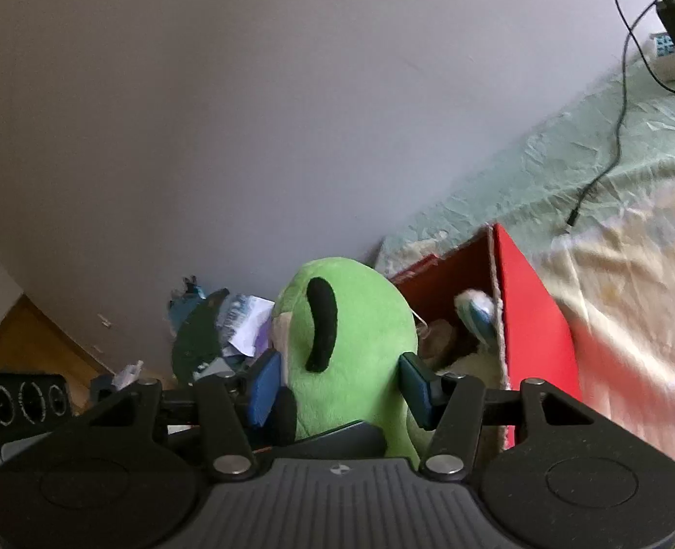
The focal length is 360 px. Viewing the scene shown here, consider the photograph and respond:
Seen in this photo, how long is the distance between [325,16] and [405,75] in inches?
6.35

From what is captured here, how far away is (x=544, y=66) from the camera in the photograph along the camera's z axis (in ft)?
1.384

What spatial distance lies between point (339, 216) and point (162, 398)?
67.2 centimetres

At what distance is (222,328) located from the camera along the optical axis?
75.6 centimetres

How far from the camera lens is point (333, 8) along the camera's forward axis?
0.458m

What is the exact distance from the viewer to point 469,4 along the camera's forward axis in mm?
398

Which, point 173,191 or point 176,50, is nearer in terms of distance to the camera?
point 176,50

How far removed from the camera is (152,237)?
3.151 ft

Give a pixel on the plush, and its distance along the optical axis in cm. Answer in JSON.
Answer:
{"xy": [351, 344], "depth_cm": 14.1}

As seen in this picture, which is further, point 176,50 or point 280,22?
point 176,50

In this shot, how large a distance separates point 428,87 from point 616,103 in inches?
11.64

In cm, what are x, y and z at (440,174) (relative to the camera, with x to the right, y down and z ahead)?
(18.1, -17.6, 60.8)

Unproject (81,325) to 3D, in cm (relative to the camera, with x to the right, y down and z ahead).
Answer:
(-149.6, 29.8, 172.3)

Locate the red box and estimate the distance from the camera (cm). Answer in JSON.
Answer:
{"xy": [530, 324], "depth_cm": 17.3}

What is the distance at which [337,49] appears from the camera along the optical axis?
50.7 cm

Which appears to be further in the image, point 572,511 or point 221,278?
point 221,278

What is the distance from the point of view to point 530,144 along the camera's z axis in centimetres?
48.1

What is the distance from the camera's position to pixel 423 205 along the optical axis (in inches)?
25.99

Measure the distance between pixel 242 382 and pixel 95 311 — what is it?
5.979 feet

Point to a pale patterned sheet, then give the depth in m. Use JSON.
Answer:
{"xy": [633, 295], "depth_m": 0.212}
